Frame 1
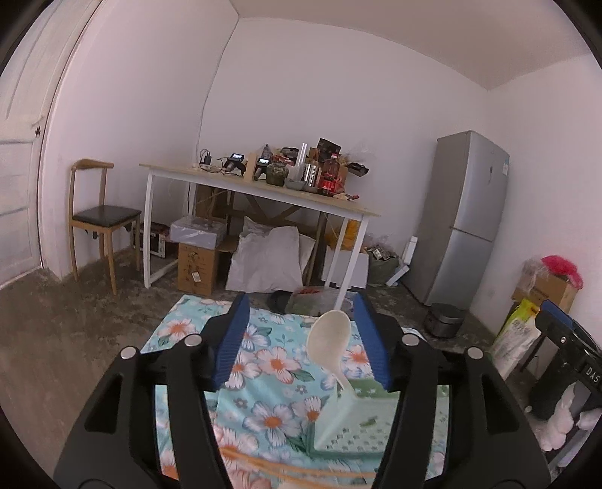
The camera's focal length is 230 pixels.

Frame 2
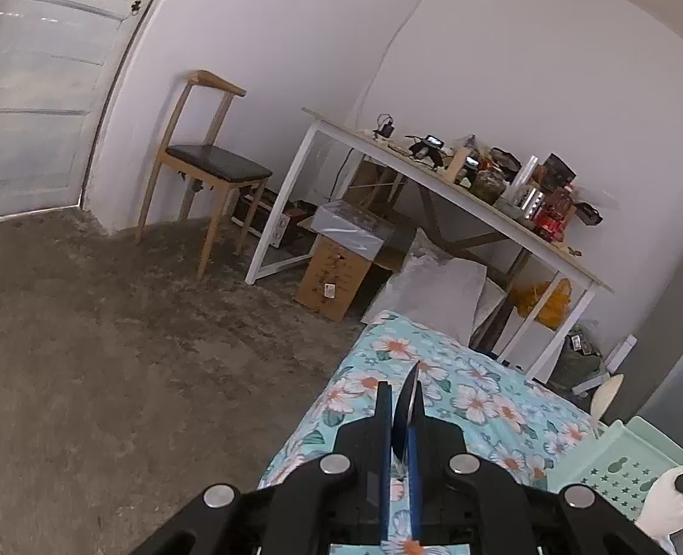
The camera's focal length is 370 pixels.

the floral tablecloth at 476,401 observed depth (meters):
0.4
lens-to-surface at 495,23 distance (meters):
2.0
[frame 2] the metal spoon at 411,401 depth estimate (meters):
0.1
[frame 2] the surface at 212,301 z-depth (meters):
1.3
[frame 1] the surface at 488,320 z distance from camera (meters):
1.5
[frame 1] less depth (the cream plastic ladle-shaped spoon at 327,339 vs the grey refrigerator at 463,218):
cream plastic ladle-shaped spoon
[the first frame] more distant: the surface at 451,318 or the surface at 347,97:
surface at 347,97
